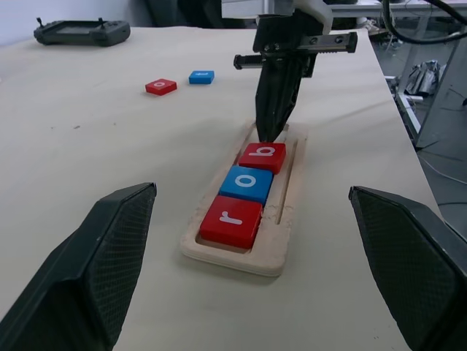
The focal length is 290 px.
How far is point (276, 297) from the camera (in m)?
0.134
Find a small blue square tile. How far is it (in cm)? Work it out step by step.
Location: (245, 183)
Edge pixels: (225, 178), (268, 189)
Size in pixels = √((268 − 225)² + (189 − 178)²) = 44 px
Real size ≈ 2.9 cm
Depth = focal length × real size ÷ size in pixels = 290 × 2.9 ÷ 44 = 19.1 cm
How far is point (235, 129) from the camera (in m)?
0.254
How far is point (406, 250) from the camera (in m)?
0.070
